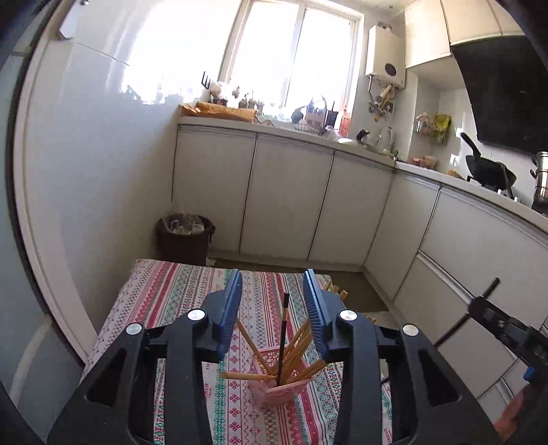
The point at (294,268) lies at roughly 48.5 inches from the camera.
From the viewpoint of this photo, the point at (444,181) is 26.3 inches away.
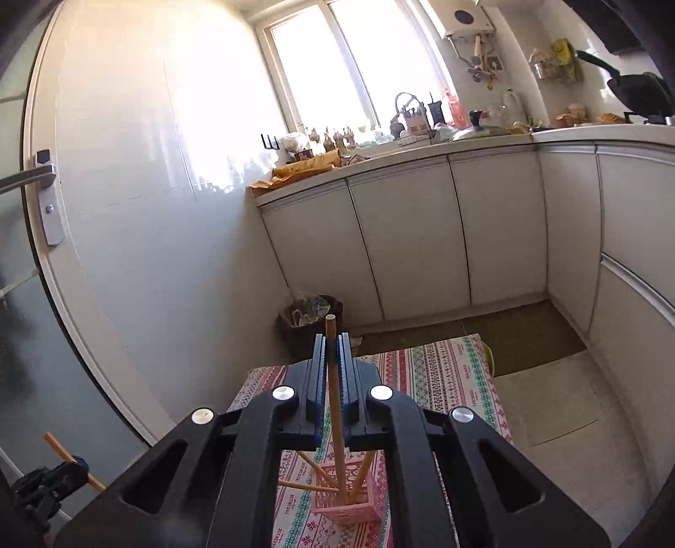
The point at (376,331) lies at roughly 47.1 inches from the camera.
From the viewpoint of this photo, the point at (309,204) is 39.7 inches away.
